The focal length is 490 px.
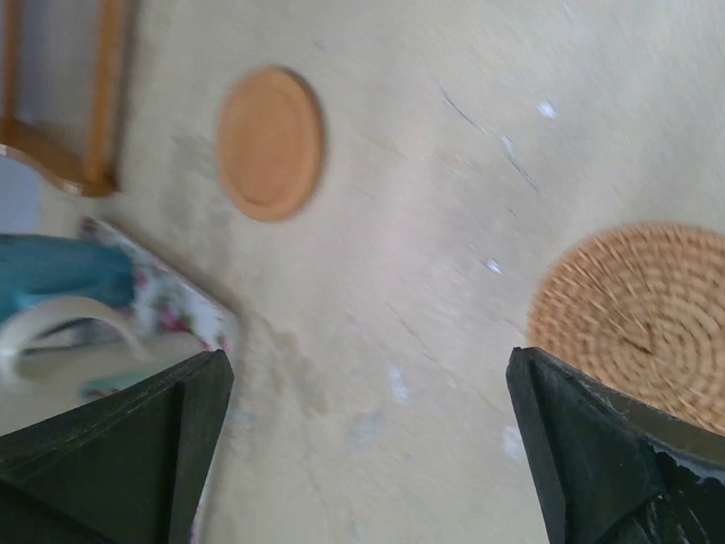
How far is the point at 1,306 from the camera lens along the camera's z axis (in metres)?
0.330

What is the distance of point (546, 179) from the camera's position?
20.2 cm

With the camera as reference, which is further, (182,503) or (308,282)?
(308,282)

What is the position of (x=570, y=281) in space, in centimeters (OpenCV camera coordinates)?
(8.6, 0.4, 19.6)

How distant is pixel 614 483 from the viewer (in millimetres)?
79

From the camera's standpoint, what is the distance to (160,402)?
108 mm

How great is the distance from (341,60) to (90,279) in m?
0.251

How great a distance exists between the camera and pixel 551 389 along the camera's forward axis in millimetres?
113

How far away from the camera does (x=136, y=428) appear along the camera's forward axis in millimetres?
98

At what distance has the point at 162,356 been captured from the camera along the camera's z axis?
13.07 inches

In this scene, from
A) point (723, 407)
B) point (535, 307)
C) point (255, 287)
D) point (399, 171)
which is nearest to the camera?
point (723, 407)

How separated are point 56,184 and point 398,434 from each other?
0.328m

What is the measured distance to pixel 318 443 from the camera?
0.307 meters

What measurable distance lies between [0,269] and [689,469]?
1.279ft

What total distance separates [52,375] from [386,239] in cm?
20.0

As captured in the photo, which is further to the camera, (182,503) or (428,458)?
(428,458)

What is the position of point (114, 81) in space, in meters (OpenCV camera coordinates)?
(-0.185, -0.144, 0.379)
